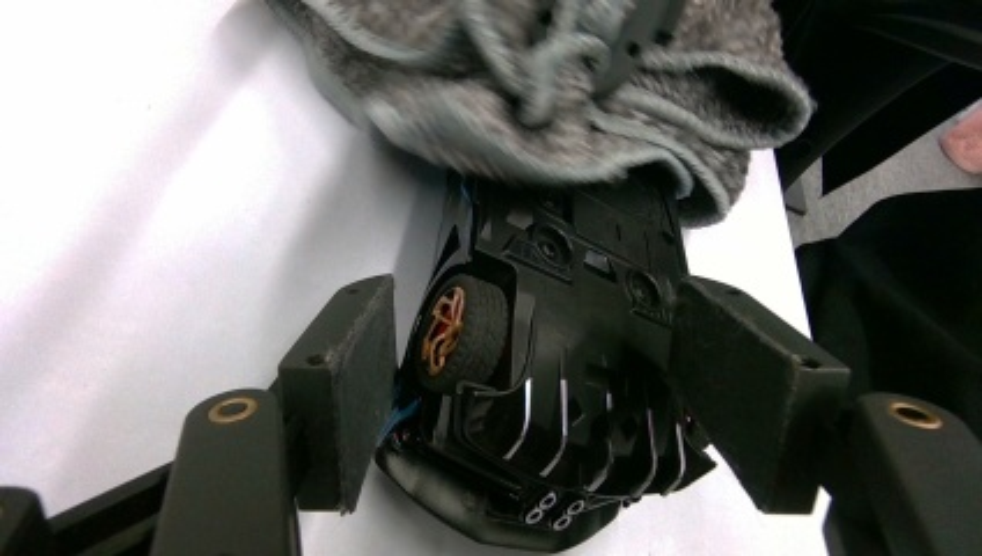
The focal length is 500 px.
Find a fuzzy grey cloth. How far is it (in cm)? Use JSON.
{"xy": [557, 79], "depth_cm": 11.4}
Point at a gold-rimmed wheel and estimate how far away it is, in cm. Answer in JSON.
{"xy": [457, 332], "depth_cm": 8.3}
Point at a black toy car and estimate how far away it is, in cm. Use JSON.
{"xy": [580, 265], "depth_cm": 9.9}
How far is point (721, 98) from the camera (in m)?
0.135
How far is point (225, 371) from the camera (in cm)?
11.2
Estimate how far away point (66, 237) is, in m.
0.114
